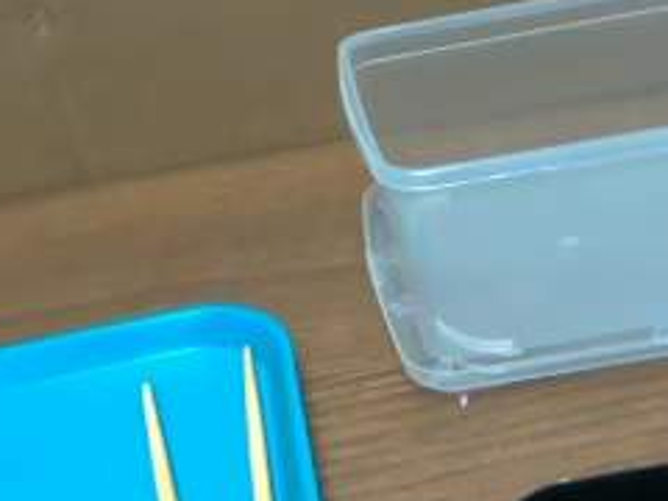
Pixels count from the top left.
further back: the spot at column 549, row 224 or the spot at column 421, row 118 ... spot at column 421, row 118
extra depth of the spot at column 583, row 101 over the spot at column 577, row 391 (m) ... 0.129
the spot at column 321, row 176 camera depth (m) ... 0.594
measured depth of the spot at column 613, row 477 (m) ... 0.279
camera-to-spot at column 288, row 466 distance (m) ... 0.358
distance from the spot at column 288, row 466 to the spot at column 613, row 477 (m) ... 0.130
the spot at column 421, row 118 to the spot at column 577, row 391 dist (m) ... 0.182
